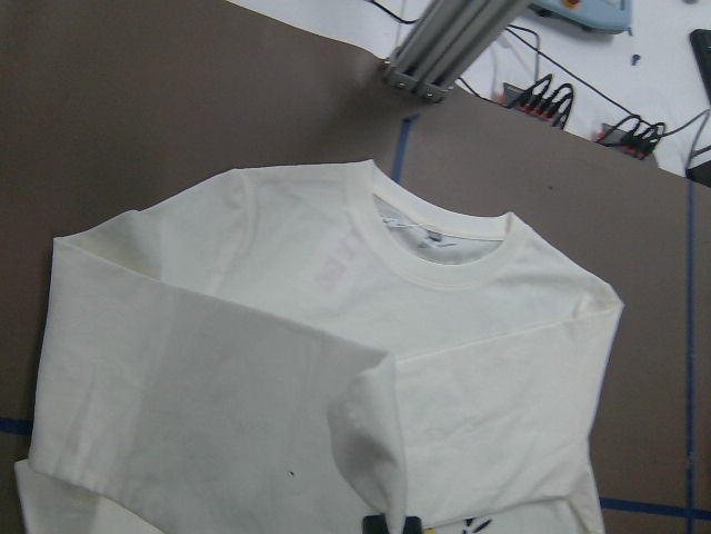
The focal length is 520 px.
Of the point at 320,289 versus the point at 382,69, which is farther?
the point at 382,69

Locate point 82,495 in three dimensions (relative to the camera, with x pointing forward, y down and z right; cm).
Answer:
(36.3, 15.9, -19.3)

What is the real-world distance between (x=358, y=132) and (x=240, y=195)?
0.137 meters

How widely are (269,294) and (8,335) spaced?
0.192 metres

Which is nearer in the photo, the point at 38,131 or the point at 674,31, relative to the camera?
the point at 38,131

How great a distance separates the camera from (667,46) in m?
0.900

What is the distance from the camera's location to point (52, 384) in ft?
1.182

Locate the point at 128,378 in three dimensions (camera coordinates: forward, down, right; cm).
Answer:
(36.5, 7.7, -16.1)

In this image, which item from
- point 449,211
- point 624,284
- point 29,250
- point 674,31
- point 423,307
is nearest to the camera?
point 29,250

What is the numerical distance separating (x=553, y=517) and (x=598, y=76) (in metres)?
0.666

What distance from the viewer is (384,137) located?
520 millimetres

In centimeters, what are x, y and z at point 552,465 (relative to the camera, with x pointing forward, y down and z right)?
(50.0, 18.9, 19.1)

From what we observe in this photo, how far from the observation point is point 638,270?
0.600 m

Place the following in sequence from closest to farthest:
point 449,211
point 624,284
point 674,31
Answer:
point 449,211
point 624,284
point 674,31

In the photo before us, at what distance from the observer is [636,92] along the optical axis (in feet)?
2.767

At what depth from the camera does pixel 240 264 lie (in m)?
0.440

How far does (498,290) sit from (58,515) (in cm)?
41.8

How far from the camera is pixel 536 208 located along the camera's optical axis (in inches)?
22.39

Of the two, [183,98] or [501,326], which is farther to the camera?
[501,326]

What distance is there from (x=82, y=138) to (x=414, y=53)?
11.82 inches

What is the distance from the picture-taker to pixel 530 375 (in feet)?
1.698

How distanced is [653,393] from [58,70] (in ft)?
2.172

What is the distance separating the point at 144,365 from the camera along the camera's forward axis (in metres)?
0.365
